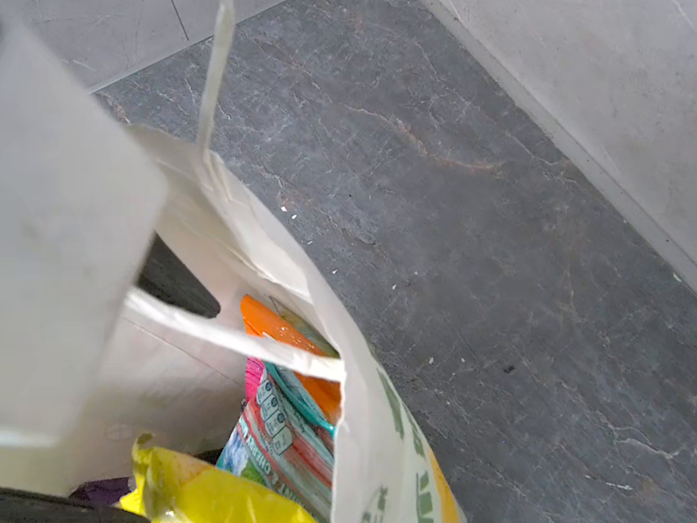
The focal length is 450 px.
### From the point at <606, 267>, how far is the point at <684, 484>?
(A) 16.8 centimetres
(B) 9.3 centimetres
(C) 5.2 centimetres
(D) 2.9 centimetres
A

### Depth-wise, which is further back, the point at <606, 267> or the point at <684, 484>?
(A) the point at <606, 267>
(B) the point at <684, 484>
A

### Pick the nearer of the point at <381, 217> and the point at <617, 499>.
(A) the point at <381, 217>
(B) the point at <617, 499>
B

### Estimate the distance between the camera and the point at <470, 421>.
(A) 34.0 centimetres
(B) 15.9 centimetres
A

